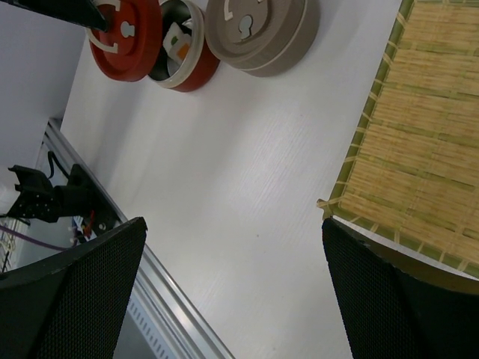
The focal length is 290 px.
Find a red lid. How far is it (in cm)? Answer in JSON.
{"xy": [125, 52], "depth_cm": 32.7}
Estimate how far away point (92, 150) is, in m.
0.620
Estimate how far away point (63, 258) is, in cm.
9.2
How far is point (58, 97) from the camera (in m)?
0.747
